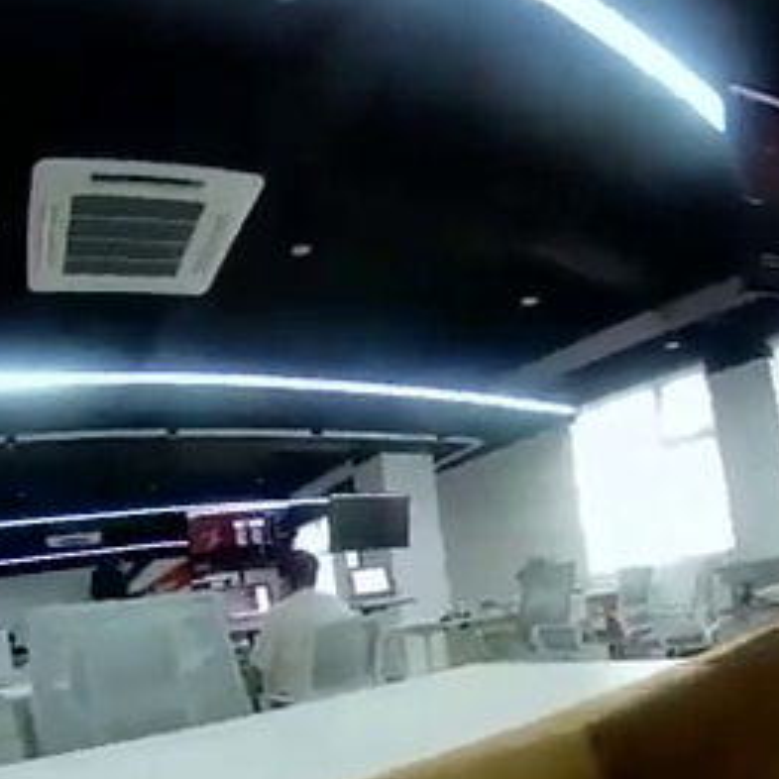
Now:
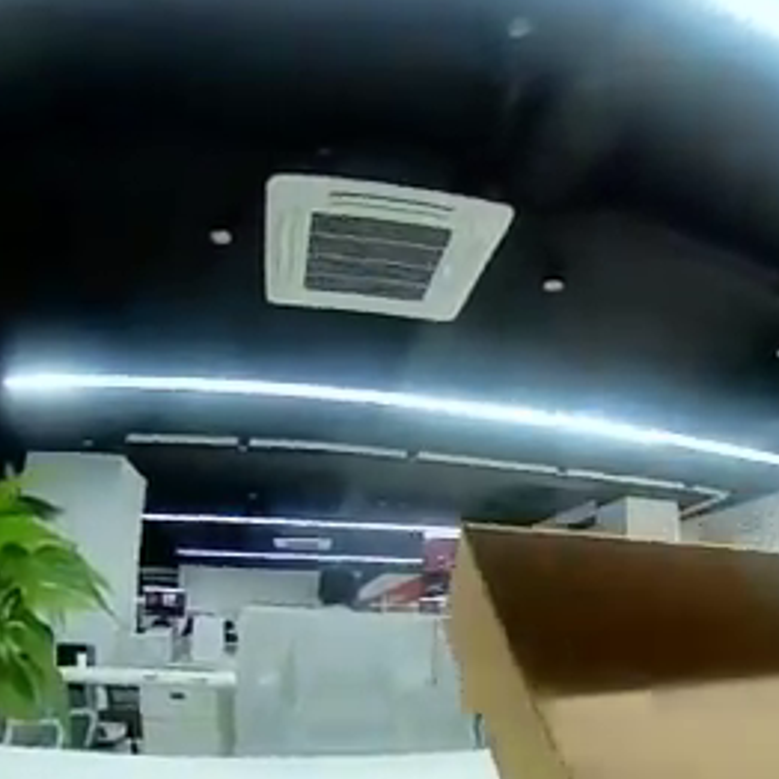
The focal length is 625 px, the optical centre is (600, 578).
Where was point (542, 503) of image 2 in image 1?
[301, 469]
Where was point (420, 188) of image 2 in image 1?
[174, 163]
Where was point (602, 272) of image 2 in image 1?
[350, 233]
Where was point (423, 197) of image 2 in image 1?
[177, 172]
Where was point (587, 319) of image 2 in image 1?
[336, 281]
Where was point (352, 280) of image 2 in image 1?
[109, 262]
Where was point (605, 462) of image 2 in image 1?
[360, 421]
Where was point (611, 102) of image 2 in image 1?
[366, 68]
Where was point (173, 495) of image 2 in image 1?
out of view
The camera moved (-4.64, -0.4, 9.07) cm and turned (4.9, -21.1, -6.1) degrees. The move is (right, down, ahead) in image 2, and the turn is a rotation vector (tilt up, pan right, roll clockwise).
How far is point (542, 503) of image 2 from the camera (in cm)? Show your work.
Match in image 1: (301, 469)
Lens distortion: too large to triangulate
Depth ≈ 552.2 cm
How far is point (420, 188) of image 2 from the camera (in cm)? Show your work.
Match in image 1: (174, 163)
Lens distortion: too large to triangulate
Depth ≈ 184.7 cm
